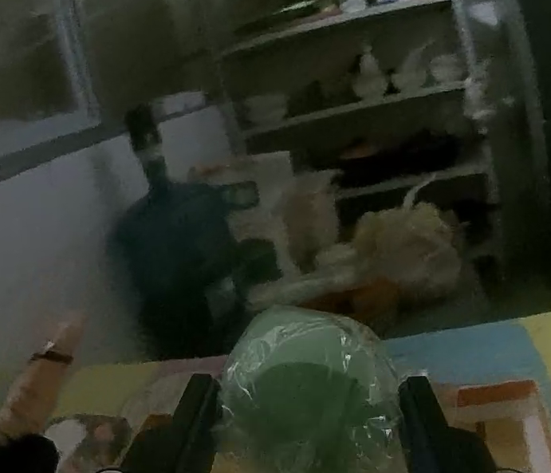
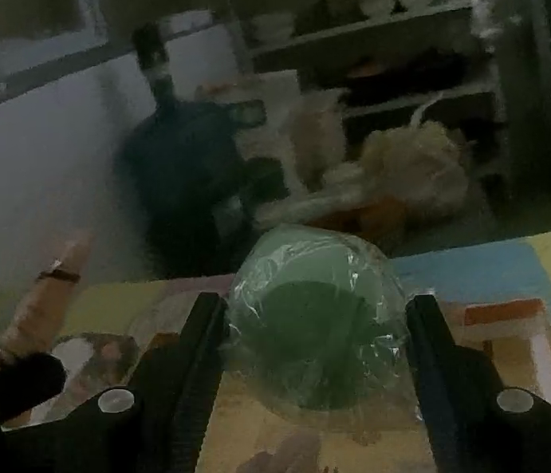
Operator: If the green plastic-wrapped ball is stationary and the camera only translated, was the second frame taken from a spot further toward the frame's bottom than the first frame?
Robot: Yes
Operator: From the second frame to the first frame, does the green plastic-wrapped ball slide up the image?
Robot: No
